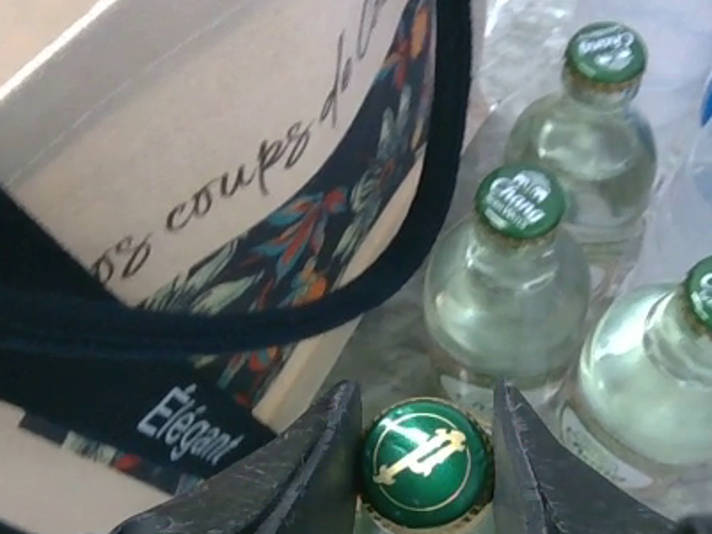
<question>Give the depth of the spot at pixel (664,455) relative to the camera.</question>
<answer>231 mm</answer>
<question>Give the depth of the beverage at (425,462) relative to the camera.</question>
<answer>124 mm</answer>
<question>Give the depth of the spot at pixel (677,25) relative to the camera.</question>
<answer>259 mm</answer>
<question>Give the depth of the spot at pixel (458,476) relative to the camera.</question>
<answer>123 mm</answer>
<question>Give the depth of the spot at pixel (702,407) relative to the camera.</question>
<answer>213 mm</answer>
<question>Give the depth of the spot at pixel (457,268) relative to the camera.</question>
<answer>240 mm</answer>
